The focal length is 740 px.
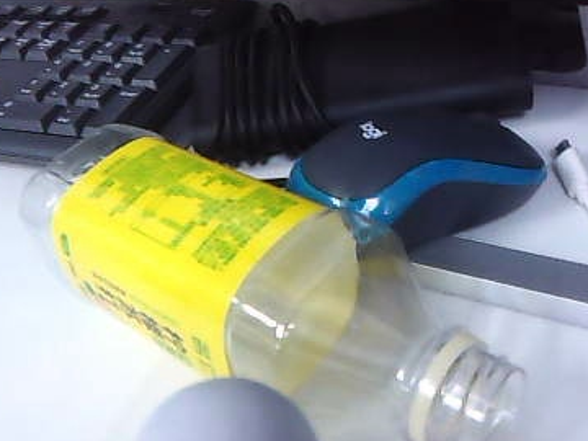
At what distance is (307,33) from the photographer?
33.4cm

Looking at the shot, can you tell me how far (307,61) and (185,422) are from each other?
0.250 m

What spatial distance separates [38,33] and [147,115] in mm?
129

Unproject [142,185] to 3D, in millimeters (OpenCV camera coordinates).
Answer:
(-49, -11, 240)

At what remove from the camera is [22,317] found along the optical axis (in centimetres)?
29.2

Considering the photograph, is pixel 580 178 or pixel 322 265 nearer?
pixel 322 265

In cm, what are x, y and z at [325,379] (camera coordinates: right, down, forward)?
(0.8, 4.2, 19.8)

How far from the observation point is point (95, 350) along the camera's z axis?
10.71 inches

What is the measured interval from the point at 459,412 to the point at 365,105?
0.159 m

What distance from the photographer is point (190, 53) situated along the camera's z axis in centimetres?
36.8

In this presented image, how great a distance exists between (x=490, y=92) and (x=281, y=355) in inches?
6.32

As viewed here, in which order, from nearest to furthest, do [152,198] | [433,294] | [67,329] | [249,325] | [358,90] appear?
[249,325] → [152,198] → [433,294] → [67,329] → [358,90]

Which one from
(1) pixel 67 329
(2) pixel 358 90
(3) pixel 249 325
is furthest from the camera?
(2) pixel 358 90

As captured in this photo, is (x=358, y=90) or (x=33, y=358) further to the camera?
(x=358, y=90)

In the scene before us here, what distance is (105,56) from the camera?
0.377m

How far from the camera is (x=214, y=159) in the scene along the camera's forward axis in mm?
322

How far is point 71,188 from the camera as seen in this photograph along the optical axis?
0.818 feet

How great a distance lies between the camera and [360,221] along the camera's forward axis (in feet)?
0.723

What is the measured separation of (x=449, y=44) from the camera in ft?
1.021

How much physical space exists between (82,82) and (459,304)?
0.708 feet

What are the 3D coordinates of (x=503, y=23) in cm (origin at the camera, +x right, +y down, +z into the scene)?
(8.9, -8.4, 31.2)

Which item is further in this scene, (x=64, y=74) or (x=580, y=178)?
(x=64, y=74)

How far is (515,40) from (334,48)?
3.01 inches
